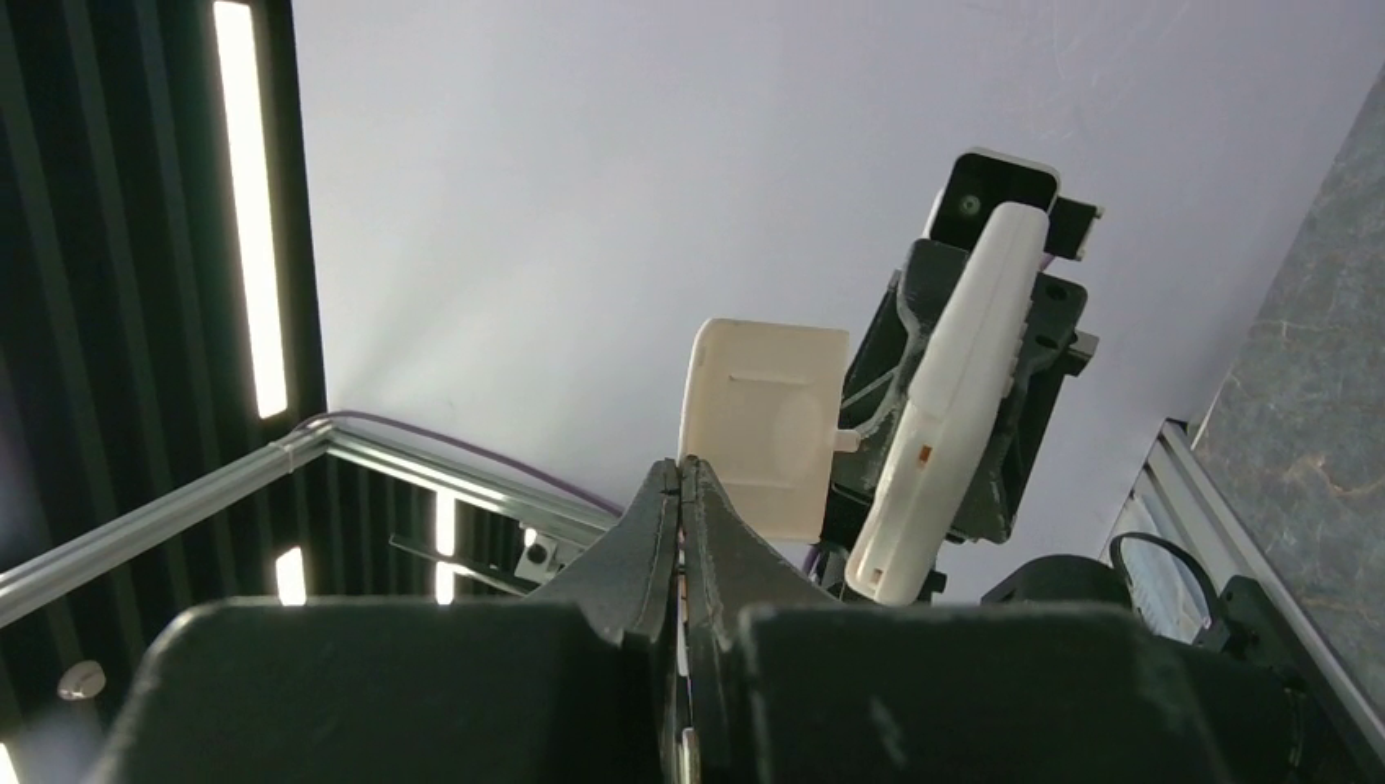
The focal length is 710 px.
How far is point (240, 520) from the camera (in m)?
2.289
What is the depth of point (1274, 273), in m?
0.539
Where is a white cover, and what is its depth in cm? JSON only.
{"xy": [765, 428], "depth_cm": 15.1}
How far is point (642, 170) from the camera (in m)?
0.675
